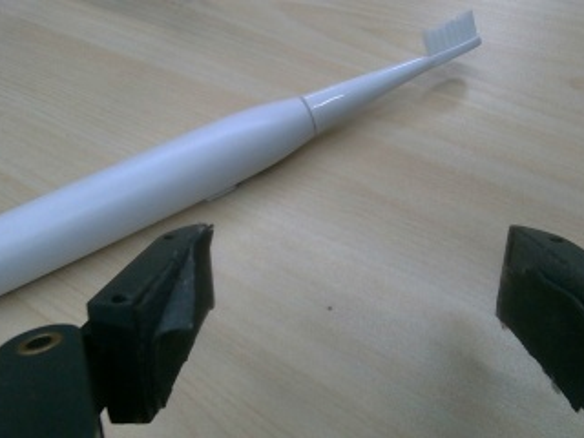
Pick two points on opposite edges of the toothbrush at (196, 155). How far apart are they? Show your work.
Actual size ≈ 2.5 cm
Edge pixels: (186, 133), (214, 194)
Size in the image = sqrt((214 - 186)^2 + (194 - 133)^2) = 67 px
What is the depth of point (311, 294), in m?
0.14
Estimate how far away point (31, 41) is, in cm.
21.8
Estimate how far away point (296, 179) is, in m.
0.16
